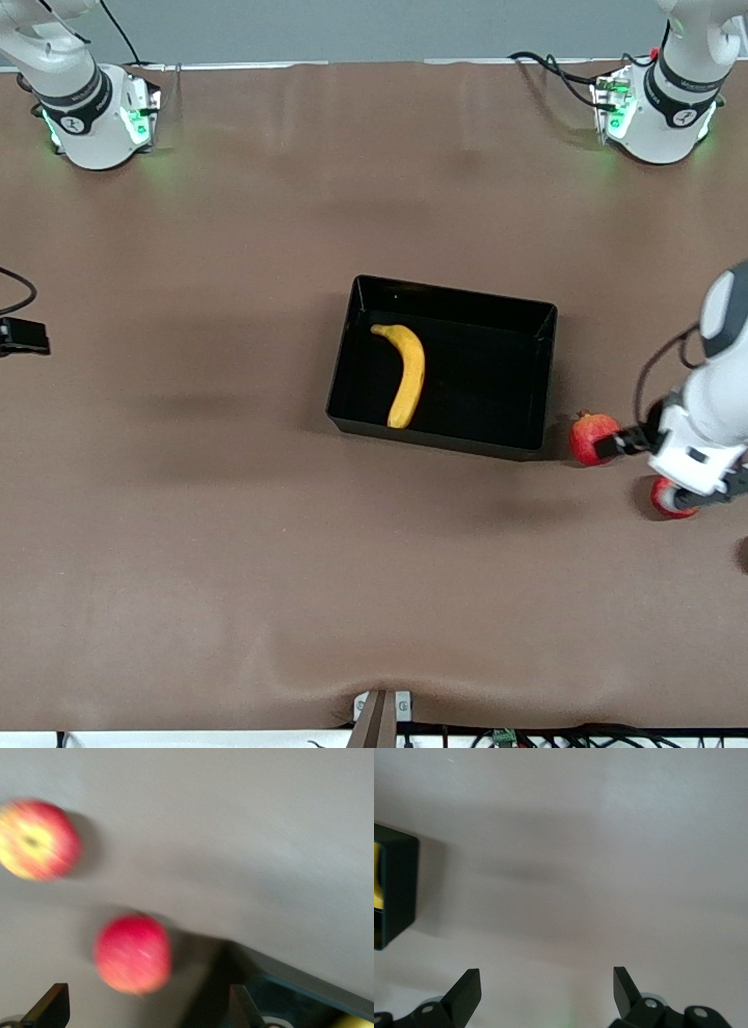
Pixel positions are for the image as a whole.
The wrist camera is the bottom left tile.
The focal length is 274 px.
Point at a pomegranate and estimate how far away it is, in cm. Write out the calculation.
Location: (132, 953)
Edge pixels: (132, 914), (132, 994)
Size in the image = 994 - 914 = 80 px
Physical size ≈ 7.8 cm
Distance from the camera = focal length * physical size / size in the image = 274 * 7.8 / 80 = 26.7 cm
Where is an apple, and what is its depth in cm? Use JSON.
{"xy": [34, 840], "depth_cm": 22.8}
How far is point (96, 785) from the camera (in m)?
0.28
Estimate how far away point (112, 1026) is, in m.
0.34
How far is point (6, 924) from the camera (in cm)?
30.3
